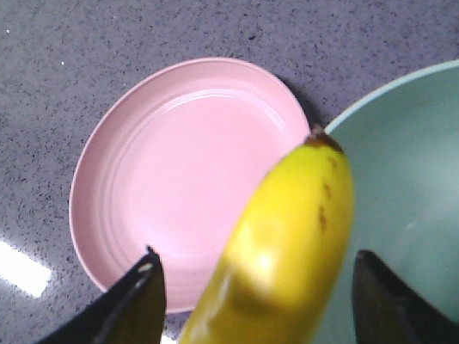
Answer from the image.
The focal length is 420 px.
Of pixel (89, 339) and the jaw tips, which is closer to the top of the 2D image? the jaw tips
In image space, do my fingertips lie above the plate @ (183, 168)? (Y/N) N
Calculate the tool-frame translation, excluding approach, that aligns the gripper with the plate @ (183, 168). 5.5cm to the left, then 5.0cm down
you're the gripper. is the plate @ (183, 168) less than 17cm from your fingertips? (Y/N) N
